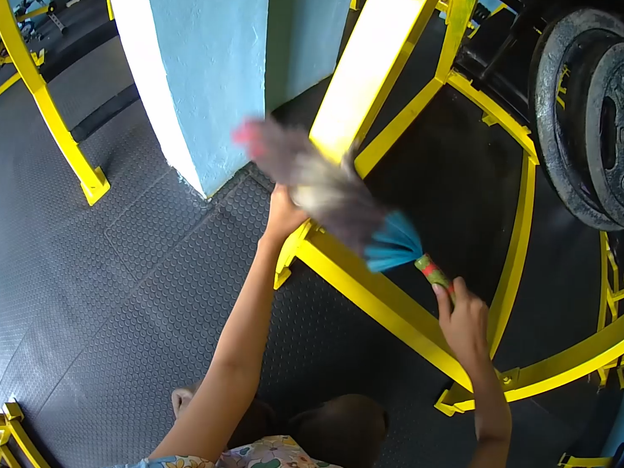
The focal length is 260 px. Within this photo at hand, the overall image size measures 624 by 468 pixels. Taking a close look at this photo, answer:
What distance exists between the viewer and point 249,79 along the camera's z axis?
1.704 ft

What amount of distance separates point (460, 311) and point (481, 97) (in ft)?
3.803

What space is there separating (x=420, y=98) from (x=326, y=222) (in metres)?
1.001

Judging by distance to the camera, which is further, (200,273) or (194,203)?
(194,203)

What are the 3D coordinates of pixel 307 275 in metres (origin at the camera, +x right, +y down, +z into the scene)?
(-0.013, 0.112, 0.700)

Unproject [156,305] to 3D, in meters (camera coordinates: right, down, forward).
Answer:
(-0.418, 0.200, 0.599)

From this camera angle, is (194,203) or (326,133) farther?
(194,203)

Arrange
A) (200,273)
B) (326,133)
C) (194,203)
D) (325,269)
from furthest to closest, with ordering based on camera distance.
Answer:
(194,203)
(200,273)
(325,269)
(326,133)

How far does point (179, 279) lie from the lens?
637mm

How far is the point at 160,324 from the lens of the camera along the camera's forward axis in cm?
58.5

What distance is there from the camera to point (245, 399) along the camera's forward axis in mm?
264

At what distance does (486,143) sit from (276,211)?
1272 mm

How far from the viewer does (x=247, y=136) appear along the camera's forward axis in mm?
403

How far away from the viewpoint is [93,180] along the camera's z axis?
671 mm

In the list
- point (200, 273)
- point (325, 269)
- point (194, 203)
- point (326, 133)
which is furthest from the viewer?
point (194, 203)

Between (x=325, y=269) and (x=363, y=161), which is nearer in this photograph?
(x=325, y=269)

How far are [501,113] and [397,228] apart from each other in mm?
1188

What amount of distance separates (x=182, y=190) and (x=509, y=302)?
1140 mm

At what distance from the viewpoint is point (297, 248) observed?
52.5 cm

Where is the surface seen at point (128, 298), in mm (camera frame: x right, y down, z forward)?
(-516, 190, 591)

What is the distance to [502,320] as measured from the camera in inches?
25.81

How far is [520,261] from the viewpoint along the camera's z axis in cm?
75.4

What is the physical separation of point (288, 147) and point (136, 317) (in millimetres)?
619
